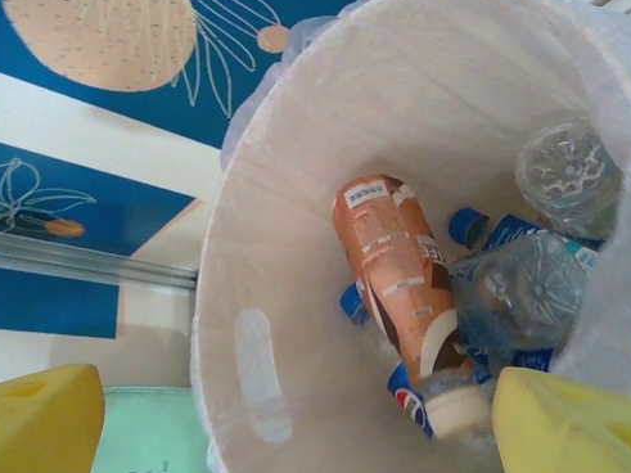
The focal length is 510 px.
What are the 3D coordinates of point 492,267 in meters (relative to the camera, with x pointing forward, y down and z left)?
(0.311, 0.019, -0.107)

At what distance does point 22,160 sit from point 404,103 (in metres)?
0.518

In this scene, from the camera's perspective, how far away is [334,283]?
382 mm

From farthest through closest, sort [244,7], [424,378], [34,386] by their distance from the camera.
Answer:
[244,7] → [424,378] → [34,386]

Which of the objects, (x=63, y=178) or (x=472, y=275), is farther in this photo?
(x=63, y=178)

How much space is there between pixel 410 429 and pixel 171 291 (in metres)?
0.729

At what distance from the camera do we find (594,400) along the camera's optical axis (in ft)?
0.262

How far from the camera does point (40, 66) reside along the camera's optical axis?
18.94 inches

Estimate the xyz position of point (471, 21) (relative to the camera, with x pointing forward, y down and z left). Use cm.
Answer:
(23.5, -10.1, -7.3)

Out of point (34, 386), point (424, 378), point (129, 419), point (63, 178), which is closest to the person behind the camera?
point (34, 386)

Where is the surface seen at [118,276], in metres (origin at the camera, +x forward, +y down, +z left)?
(0.914, 0.074, 0.361)

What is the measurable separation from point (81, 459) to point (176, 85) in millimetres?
497

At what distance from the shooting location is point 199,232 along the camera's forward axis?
848 millimetres

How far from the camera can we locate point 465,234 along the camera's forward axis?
0.425 meters

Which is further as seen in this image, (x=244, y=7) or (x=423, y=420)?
(x=244, y=7)

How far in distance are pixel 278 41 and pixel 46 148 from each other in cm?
32.4

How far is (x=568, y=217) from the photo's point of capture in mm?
303

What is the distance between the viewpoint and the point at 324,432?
1.028ft

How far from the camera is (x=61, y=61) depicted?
1.567ft

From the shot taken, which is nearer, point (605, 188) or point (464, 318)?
point (605, 188)

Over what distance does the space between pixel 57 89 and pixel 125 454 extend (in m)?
0.490

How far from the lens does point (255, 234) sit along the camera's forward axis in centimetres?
34.4

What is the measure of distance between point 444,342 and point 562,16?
0.178 meters
